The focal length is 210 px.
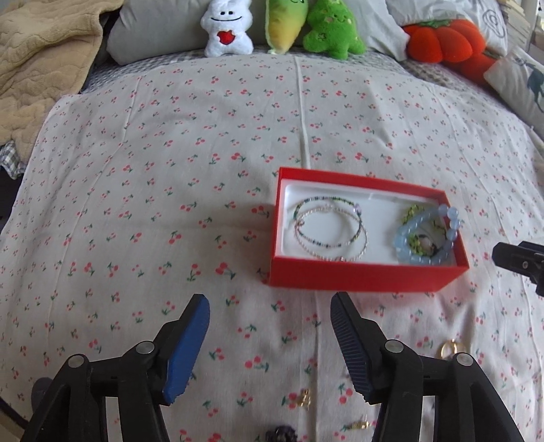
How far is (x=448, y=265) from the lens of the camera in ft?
0.623

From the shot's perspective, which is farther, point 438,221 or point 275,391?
point 438,221

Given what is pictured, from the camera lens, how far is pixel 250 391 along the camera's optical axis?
0.168m

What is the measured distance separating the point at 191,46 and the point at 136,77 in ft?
0.838

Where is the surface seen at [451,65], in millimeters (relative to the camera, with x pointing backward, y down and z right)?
(-537, -550, 606)

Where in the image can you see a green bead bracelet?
[412,212]

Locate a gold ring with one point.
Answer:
(448, 348)

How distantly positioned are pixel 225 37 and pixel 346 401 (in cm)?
69.1

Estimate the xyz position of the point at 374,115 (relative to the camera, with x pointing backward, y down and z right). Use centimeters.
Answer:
(-35.1, -18.4, 16.6)

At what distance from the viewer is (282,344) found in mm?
190

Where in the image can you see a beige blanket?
(37,68)

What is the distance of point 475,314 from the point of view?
189 millimetres

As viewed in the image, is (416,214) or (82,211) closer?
(416,214)

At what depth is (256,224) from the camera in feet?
0.836

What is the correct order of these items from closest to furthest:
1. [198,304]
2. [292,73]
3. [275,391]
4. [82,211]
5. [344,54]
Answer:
[198,304] < [275,391] < [82,211] < [292,73] < [344,54]

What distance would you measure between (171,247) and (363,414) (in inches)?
9.33

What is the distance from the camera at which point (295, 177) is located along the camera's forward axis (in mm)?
231

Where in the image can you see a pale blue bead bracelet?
(404,245)

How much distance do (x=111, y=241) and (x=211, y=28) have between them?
0.542 meters

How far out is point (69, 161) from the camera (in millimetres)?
351

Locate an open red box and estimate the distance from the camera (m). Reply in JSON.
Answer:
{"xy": [357, 280], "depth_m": 0.195}

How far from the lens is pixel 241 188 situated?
0.926ft
